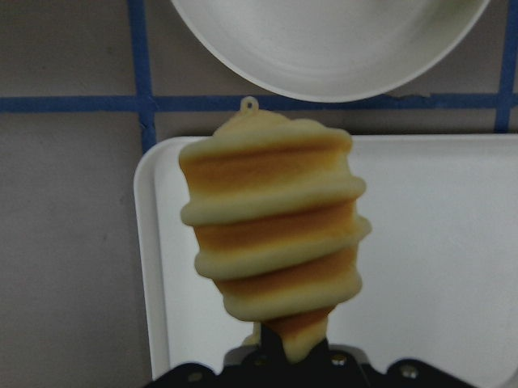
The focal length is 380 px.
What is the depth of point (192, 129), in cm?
24.9
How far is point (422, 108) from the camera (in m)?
0.250
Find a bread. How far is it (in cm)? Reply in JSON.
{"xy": [276, 221], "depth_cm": 11.3}
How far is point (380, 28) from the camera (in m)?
0.230
